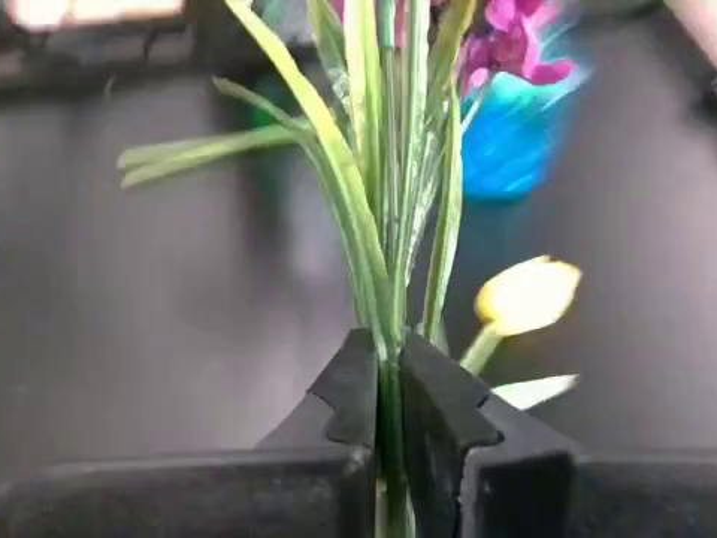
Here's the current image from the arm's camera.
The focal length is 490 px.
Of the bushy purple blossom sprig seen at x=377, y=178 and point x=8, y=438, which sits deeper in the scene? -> point x=8, y=438
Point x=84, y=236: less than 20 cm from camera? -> No.
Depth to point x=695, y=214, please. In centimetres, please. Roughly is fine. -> 30
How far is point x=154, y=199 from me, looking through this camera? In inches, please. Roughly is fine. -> 13
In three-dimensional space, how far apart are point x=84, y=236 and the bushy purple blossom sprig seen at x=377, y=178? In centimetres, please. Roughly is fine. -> 29
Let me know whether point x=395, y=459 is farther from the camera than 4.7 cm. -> Yes.
